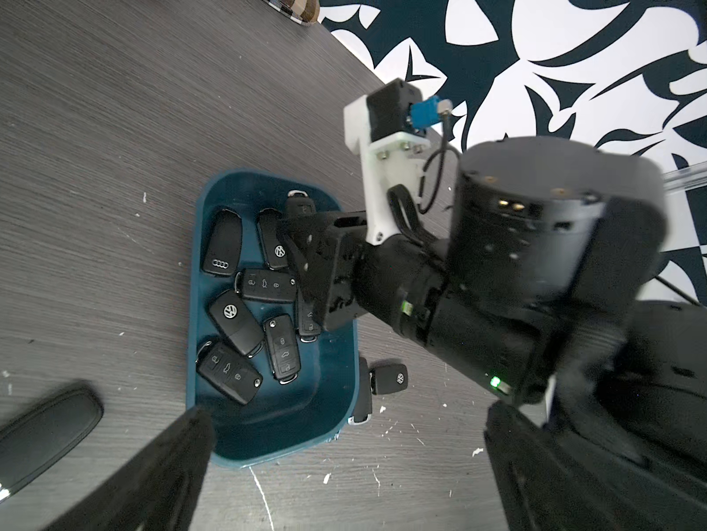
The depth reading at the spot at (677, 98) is 54 cm.
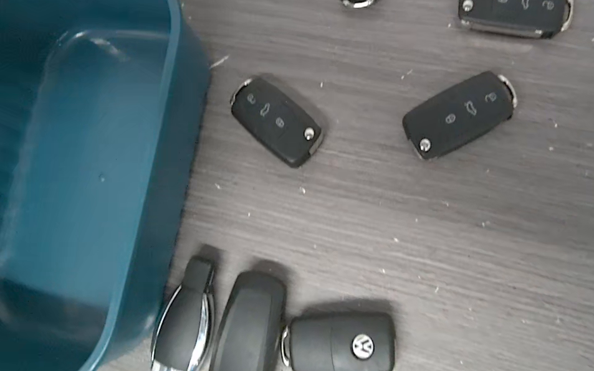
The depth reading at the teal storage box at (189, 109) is 28 cm.
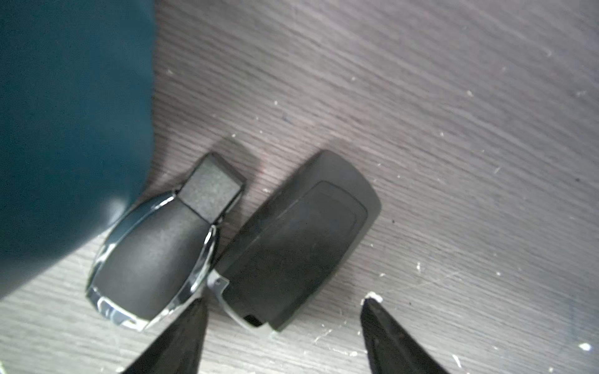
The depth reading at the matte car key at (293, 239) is 8 cm.
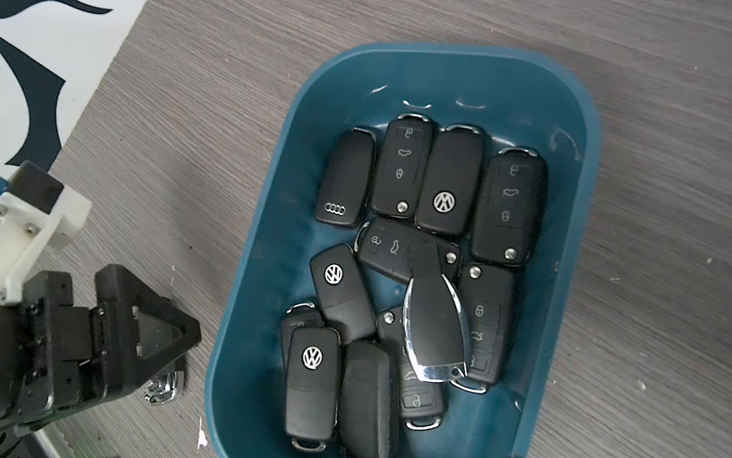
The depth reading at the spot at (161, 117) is 38 cm.
